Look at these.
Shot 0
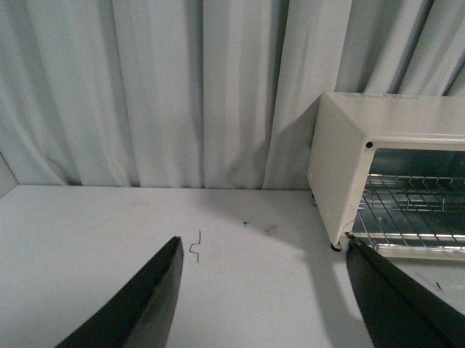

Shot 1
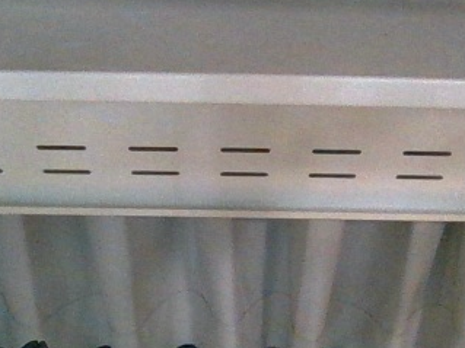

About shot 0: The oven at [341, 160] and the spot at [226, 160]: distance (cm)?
22.5 cm

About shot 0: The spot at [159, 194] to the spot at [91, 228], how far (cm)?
13.7 cm

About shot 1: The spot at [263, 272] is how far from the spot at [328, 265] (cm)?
9.4 cm

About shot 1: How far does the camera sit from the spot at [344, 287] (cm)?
78.8 cm

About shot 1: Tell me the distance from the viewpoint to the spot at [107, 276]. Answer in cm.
69.9 cm

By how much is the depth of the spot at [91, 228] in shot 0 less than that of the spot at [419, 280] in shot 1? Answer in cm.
24.7 cm

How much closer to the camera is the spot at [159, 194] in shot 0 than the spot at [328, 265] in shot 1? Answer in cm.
12.1 cm

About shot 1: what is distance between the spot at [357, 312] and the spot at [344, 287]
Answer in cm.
4.7 cm

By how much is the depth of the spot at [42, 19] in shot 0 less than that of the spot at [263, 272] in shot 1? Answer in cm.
32.8 cm

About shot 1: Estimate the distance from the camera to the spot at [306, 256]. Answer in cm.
67.9 cm

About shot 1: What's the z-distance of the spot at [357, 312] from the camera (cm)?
80.5 cm

